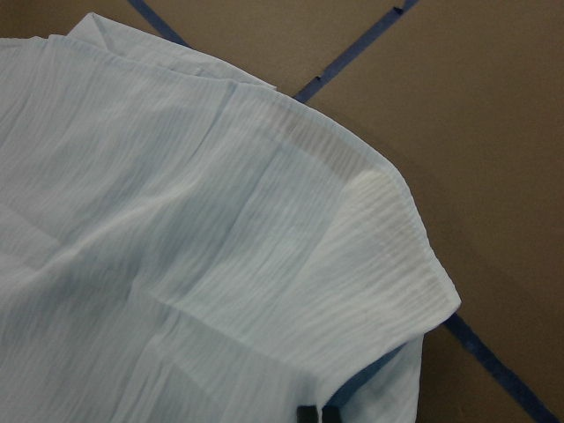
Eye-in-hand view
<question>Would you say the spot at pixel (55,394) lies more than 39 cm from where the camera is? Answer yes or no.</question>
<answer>No</answer>
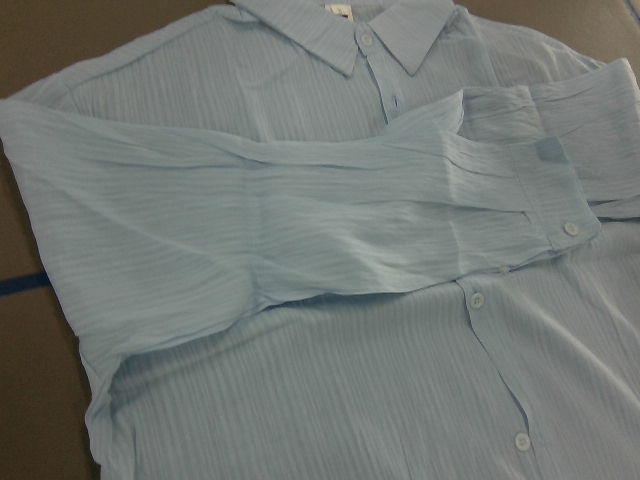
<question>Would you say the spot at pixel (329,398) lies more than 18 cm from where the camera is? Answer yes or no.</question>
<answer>Yes</answer>
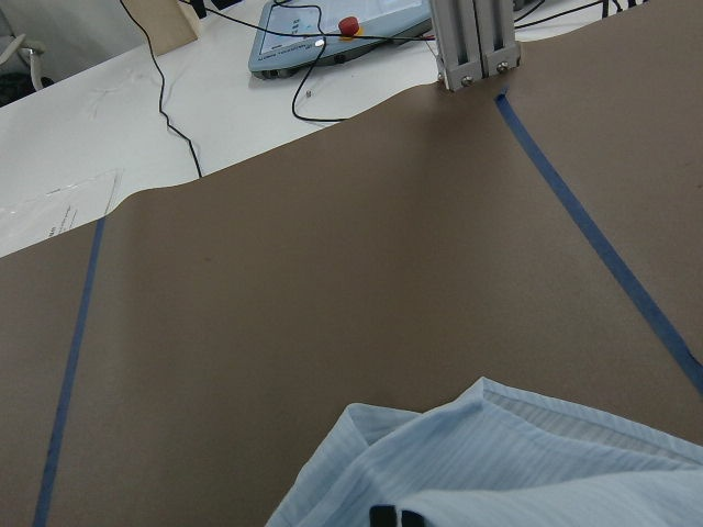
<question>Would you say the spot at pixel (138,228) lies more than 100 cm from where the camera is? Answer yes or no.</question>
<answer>No</answer>
